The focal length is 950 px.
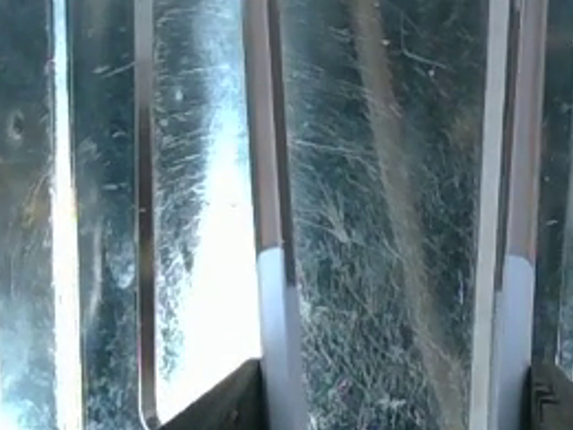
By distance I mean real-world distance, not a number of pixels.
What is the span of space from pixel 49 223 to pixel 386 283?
0.087 metres

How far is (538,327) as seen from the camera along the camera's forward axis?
22.7 cm

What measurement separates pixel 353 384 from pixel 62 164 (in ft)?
0.301

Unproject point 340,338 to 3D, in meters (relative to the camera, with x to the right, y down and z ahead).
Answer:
(0.014, 0.031, 0.239)

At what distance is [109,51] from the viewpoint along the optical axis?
244 mm

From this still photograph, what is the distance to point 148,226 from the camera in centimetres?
24.8

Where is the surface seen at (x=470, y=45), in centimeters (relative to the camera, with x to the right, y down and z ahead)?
(4.4, -4.0, 22.2)

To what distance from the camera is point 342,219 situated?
0.235 meters

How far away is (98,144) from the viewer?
0.813 ft

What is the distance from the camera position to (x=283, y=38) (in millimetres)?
233

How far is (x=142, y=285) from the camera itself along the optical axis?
250mm

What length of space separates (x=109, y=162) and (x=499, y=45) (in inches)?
3.97

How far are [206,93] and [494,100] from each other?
70 millimetres

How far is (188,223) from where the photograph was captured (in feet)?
0.804

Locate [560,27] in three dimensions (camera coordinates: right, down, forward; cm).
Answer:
(6.4, -4.4, 21.6)

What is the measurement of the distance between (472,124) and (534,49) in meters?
0.023

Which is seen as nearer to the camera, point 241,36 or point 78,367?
point 241,36

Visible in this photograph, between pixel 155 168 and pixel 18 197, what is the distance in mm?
37

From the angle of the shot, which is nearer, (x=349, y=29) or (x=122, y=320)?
(x=349, y=29)

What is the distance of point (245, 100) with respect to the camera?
237 mm
